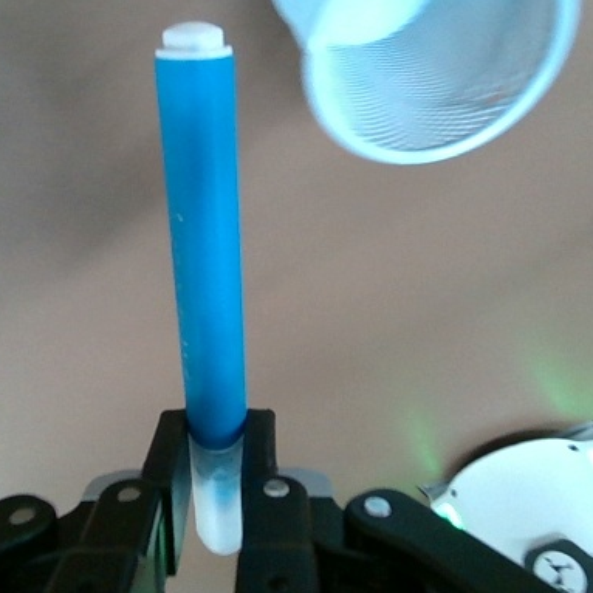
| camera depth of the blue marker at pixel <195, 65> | 10.9 centimeters |
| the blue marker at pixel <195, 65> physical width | 1.4 centimeters |
